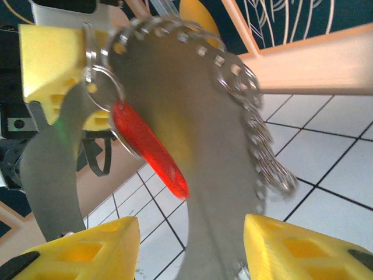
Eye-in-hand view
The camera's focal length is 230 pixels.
What's the camera-distance offset of the spot at (61, 93) beyond the spot at (267, 226)? Answer in centimetres.
2.3

How far away from the viewer does the spot at (93, 251) sit? Answer in centimetres.
7.1

How much distance lies between the spot at (61, 93) and the spot at (149, 189), point to point? Answer in centimetres.
52.6

What depth would a depth sensor at the camera report for the spot at (91, 219)? Answer in centimetres.
66.8

What distance is the spot at (331, 111) from the camera at? Answer in centimetres.
41.4

What's the camera depth reading for the spot at (346, 234)? Answer in centimetres.
25.3

Find the distance between the spot at (149, 189) and the camera. Answer in centimetres.
60.4

